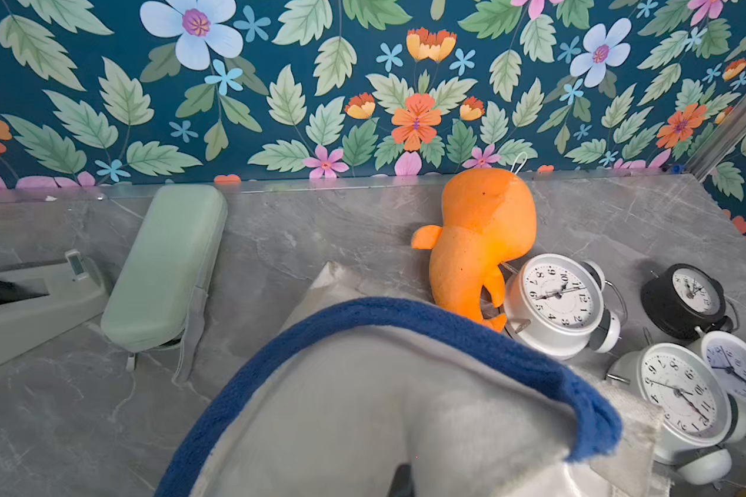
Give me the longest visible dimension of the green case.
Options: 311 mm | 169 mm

169 mm

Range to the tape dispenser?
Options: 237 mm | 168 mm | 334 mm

334 mm

